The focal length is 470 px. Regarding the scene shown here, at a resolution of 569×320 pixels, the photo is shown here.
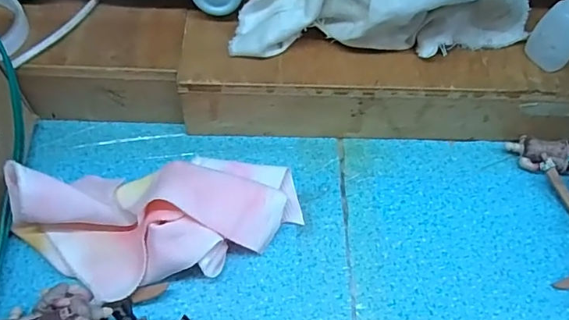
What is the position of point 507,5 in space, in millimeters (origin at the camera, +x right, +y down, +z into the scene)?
(176, -121, 370)

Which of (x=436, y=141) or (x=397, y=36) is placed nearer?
(x=397, y=36)

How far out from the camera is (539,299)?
0.329m

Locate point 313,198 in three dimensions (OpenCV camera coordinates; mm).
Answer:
(23, 30, 366)

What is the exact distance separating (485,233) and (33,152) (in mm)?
356

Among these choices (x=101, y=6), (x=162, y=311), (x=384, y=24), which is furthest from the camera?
(x=101, y=6)

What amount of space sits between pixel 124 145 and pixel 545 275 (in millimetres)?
339

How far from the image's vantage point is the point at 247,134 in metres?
0.397

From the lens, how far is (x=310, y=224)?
354 mm

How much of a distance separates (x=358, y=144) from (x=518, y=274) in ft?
0.522

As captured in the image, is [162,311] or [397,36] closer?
[162,311]

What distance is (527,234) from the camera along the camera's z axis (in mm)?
357

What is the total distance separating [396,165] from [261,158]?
0.112 metres

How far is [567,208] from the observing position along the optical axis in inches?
14.43

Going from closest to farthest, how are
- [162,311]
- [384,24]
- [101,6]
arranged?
[162,311] → [384,24] → [101,6]

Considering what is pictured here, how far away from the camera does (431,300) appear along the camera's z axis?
12.83 inches

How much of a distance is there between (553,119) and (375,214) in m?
0.175

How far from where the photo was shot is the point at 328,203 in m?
0.364

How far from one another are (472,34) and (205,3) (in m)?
0.216

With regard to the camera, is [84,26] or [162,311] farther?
[84,26]

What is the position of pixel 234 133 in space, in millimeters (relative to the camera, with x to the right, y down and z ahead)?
(-41, -22, 396)

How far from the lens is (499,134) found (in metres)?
0.407

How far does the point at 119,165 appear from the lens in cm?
37.7
